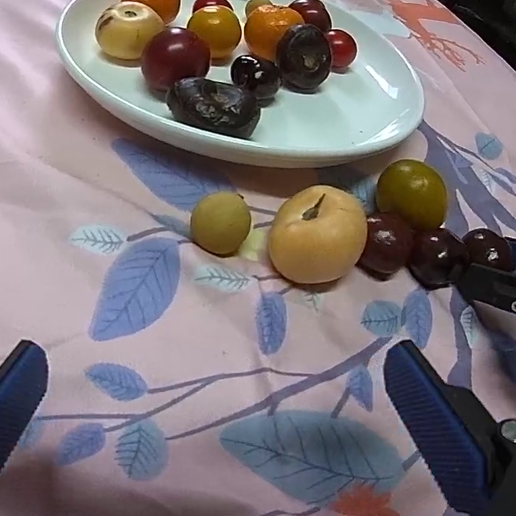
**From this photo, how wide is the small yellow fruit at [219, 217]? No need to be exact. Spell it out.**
Twenty-five millimetres

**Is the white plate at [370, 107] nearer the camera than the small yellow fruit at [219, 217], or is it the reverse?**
The small yellow fruit

